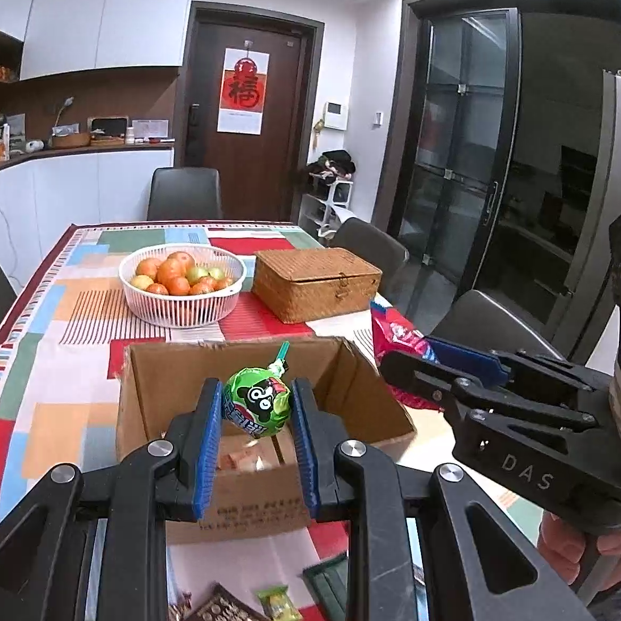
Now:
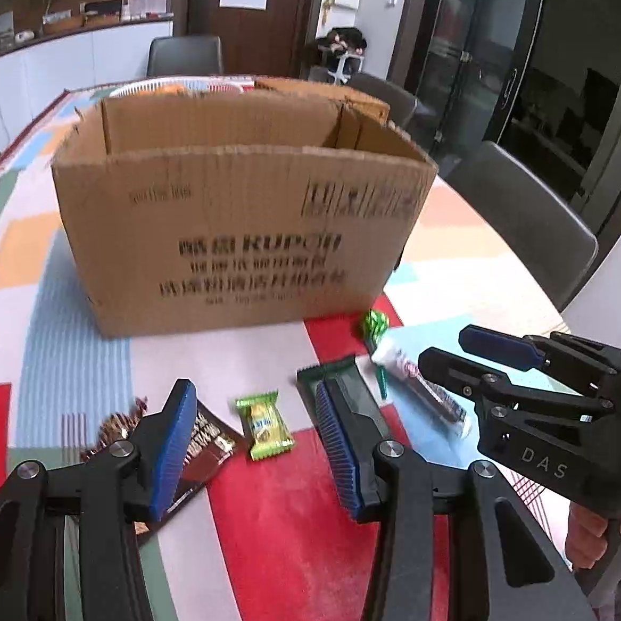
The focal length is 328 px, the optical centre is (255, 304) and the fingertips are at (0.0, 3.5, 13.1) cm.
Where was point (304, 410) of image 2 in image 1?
[308, 594]
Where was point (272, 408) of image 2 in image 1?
[284, 596]
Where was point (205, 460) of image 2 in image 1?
out of view
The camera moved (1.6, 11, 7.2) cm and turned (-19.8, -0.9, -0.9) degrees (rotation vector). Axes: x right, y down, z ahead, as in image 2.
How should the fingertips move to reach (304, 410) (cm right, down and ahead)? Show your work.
Same point in image 1: (308, 594)
Lens distortion: too large to triangulate
Depth ≈ 22.4 cm
Right of the camera ≈ 3.5 cm
Down from the camera ≈ 7.5 cm
From the fingertips = (right, down, depth) − fingertips = (3.5, 7.5, 22.4) − (0.0, 3.5, 13.1) = (3.5, 4.0, 9.3) cm
Would closing now pinch that exact spot? no
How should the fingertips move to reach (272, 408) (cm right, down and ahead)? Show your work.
Same point in image 1: (284, 596)
Lens distortion: too large to triangulate
Depth ≈ 20.7 cm
Right of the camera ≈ 1.1 cm
Down from the camera ≈ 6.8 cm
From the fingertips = (right, down, depth) − fingertips = (1.1, 6.8, 20.7) − (0.0, 3.5, 13.1) = (1.1, 3.3, 7.6) cm
Would closing now pinch that exact spot? no
